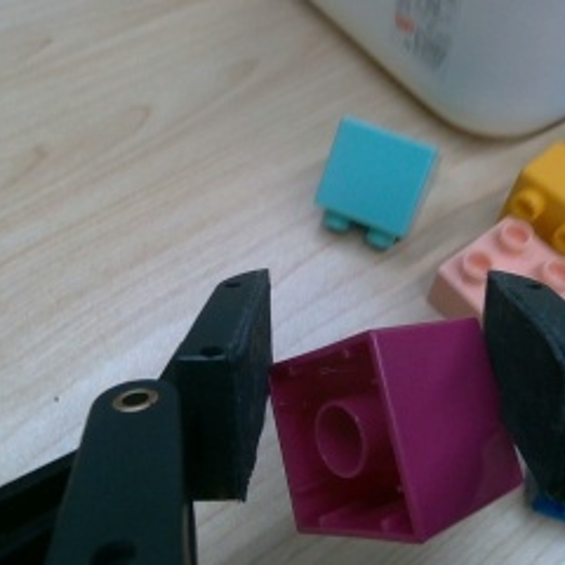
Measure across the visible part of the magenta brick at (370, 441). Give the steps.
Actual size ≈ 3.9 cm
Endpoints: (286, 463), (498, 410)
Size in pixels = sqrt((498 - 286)^2 + (463 - 410)^2) = 219 px
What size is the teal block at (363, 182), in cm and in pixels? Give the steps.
Actual size ≈ 3.2 cm
Endpoints: (325, 168), (420, 203)
Size in pixels = sqrt((420 - 325)^2 + (203 - 168)^2) = 101 px
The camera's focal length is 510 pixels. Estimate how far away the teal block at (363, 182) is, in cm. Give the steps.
Distance from the camera = focal length * actual size / size in pixels = 510 * 3.2 / 101 = 16.2 cm
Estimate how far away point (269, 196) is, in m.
0.183
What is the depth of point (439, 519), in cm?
7.7
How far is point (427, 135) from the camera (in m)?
0.199
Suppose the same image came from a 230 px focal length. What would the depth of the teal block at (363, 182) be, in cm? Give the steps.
Distance from the camera = focal length * actual size / size in pixels = 230 * 3.2 / 101 = 7.3 cm
